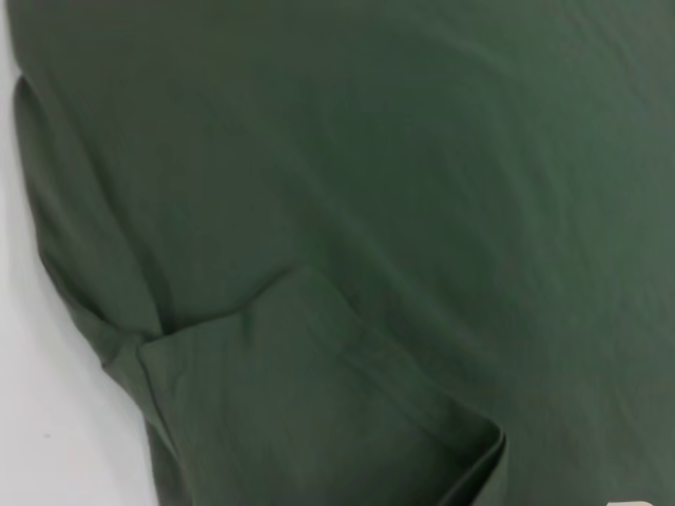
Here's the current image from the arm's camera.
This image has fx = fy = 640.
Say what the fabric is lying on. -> a white surface
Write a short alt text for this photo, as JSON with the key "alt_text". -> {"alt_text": "Close-up of a dark green garment with a folded part, lying on a white surface"}
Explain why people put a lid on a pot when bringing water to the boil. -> A lid traps heat and steam, so the water boils sooner and less energy is wasted.
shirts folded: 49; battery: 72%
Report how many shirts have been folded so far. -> 49 shirts
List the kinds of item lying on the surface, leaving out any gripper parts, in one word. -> clothing
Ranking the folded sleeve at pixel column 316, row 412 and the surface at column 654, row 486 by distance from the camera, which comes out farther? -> the surface at column 654, row 486
